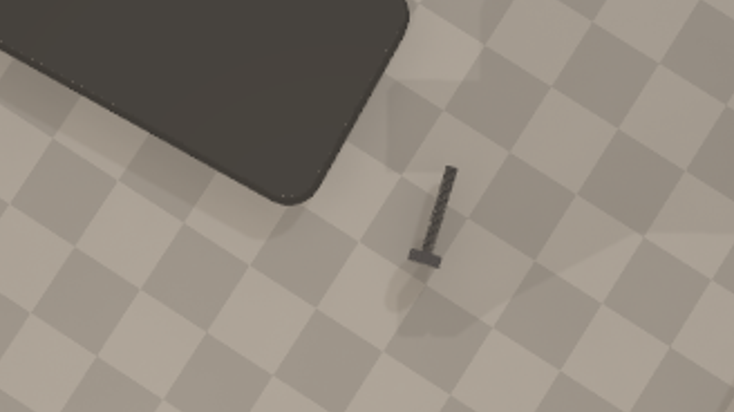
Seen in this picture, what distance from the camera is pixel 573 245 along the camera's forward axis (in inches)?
10.59

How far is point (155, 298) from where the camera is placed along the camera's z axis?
262mm

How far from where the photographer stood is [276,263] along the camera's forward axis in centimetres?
26.5

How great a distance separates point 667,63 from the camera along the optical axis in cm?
27.5

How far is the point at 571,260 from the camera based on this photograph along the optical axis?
0.881 ft

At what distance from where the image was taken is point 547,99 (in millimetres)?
273

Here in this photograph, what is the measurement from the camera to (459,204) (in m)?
0.27

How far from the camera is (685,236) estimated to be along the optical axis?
10.66 inches
